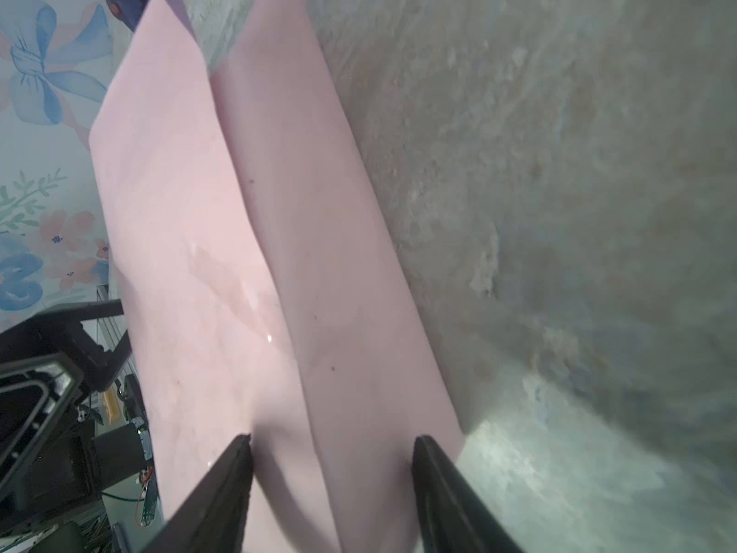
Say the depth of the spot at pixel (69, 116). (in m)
0.399
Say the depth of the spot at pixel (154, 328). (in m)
0.131
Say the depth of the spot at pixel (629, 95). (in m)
0.096
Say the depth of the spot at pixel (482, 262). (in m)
0.123
